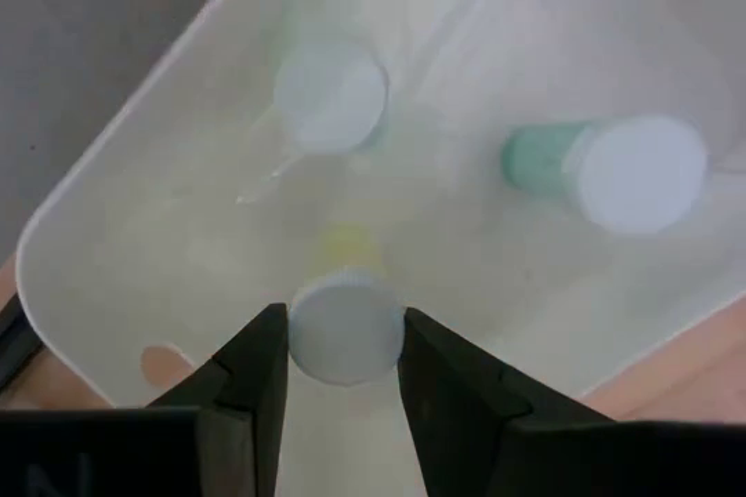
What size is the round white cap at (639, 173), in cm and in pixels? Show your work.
Actual span ≈ 2.6 cm
Edges: (622, 120), (658, 229)
Span in pixels = √((658 − 622)² + (229 − 120)²) = 115 px
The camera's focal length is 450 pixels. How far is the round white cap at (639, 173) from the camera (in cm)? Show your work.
Distance = focal length × actual span ÷ span in pixels = 450 × 2.6 ÷ 115 = 10.2 cm
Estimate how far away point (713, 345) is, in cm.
17.0
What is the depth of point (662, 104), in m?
0.149
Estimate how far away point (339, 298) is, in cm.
9.3
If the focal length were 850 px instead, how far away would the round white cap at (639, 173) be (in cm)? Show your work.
Distance = focal length × actual span ÷ span in pixels = 850 × 2.6 ÷ 115 = 19.2 cm
